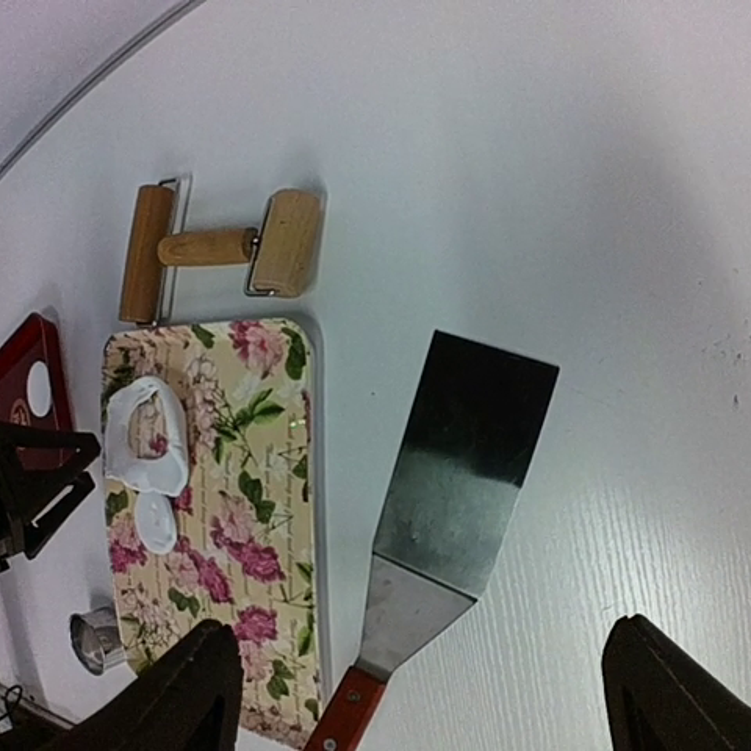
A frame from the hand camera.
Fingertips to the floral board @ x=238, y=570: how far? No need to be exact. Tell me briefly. approx 29 cm
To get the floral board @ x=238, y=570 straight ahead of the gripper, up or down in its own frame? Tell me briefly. It's down.
